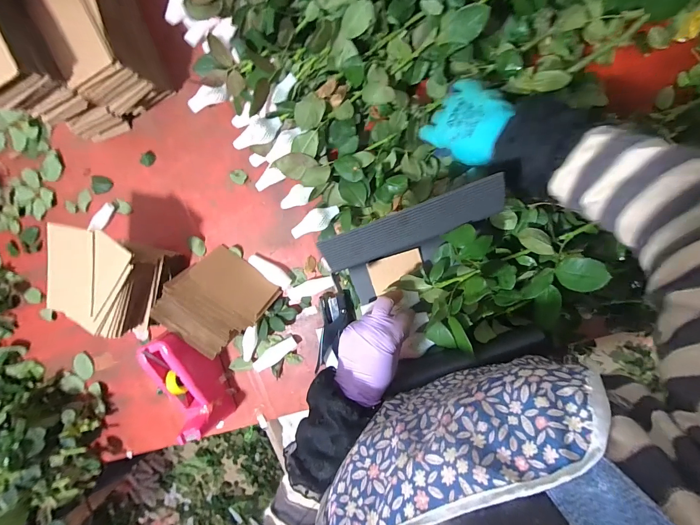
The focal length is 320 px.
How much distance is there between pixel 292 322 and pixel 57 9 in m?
0.571

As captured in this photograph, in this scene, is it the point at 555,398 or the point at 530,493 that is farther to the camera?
the point at 555,398

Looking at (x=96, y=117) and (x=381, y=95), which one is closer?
(x=381, y=95)

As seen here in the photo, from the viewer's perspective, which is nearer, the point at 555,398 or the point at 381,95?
the point at 555,398

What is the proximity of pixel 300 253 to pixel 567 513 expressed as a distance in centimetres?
48.1

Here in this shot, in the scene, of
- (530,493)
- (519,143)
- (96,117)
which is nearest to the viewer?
(530,493)

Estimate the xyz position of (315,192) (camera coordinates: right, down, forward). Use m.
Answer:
(-0.057, -0.117, 0.528)

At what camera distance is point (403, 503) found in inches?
9.15

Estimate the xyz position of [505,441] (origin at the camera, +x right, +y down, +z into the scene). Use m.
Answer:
(0.112, 0.130, 0.229)

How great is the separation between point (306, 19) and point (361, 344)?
46.2 centimetres

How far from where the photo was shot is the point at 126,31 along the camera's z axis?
1.655 ft

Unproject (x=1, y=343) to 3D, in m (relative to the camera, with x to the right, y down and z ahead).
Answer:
(-0.718, 0.167, 0.651)

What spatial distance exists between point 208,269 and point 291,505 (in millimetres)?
379

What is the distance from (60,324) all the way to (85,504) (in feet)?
3.878

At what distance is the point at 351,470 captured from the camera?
287 mm

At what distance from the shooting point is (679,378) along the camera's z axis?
0.214 m

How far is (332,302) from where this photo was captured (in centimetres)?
56.3

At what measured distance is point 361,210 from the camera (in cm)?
53.0

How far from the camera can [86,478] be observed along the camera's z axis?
2.311 ft

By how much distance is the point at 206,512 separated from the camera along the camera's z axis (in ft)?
5.087

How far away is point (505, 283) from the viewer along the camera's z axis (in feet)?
1.364

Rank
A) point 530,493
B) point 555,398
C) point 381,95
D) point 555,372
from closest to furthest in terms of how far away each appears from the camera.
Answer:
point 530,493 → point 555,398 → point 555,372 → point 381,95

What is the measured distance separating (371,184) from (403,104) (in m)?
0.123
